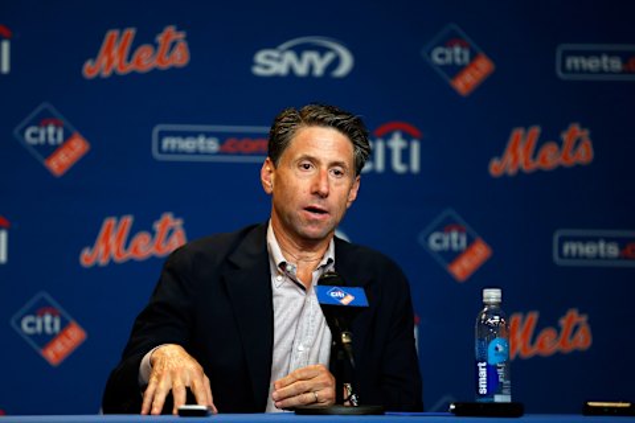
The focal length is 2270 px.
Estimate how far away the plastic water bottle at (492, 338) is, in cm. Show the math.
Opposite edges: (490, 288), (494, 401)
Real size across the view ~ 25.1 cm
Apparent size = sqrt((494 - 490)**2 + (401 - 288)**2) = 113 px
Depth = focal length * real size / apparent size = 2270 * 25.1 / 113 = 504.2 cm
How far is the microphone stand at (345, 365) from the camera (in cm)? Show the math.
Opposite edges: (335, 320), (335, 414)
Real size across the view ~ 19.7 cm
Apparent size = 414 - 320 = 94 px
Depth = focal length * real size / apparent size = 2270 * 19.7 / 94 = 475.7 cm
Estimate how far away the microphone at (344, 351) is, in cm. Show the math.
Opposite edges: (334, 271), (361, 410)
Real size across the view ~ 29.4 cm
Apparent size = sqrt((361 - 334)**2 + (410 - 271)**2) = 142 px
Depth = focal length * real size / apparent size = 2270 * 29.4 / 142 = 470.0 cm
